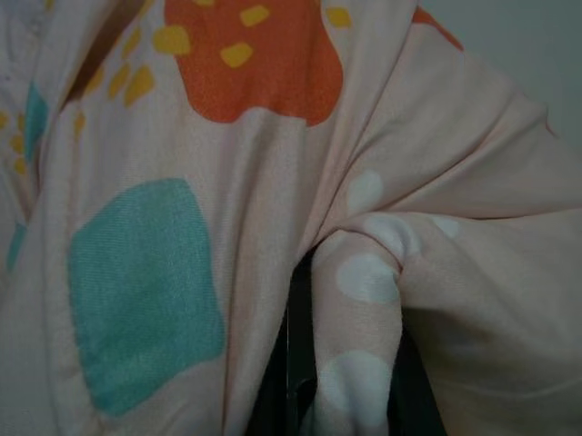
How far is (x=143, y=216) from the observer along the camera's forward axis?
0.065 metres

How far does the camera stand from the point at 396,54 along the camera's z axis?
9.8 cm

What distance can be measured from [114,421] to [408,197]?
78 mm

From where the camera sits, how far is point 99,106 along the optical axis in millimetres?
80

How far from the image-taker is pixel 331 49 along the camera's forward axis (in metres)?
0.089

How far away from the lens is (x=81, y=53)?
87 millimetres

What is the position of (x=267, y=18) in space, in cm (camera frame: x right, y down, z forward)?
(-0.5, -4.3, 8.0)

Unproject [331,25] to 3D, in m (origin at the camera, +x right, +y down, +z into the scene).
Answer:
(0.010, -0.046, 0.090)

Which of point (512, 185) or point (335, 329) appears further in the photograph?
point (512, 185)

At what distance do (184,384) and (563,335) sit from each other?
0.238 feet

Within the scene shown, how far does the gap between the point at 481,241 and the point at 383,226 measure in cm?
2.5

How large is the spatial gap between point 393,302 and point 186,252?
37 millimetres

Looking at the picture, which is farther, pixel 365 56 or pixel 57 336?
pixel 365 56

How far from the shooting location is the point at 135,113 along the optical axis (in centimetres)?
7.1

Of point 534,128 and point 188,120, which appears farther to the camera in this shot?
point 534,128

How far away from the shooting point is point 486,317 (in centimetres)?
7.1

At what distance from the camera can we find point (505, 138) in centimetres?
10.2

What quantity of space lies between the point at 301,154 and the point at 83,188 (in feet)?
0.142

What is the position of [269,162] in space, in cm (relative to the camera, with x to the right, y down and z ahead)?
(-0.4, -1.0, 7.4)

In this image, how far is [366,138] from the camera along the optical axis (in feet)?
0.296

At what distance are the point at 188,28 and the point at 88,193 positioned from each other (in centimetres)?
4.0
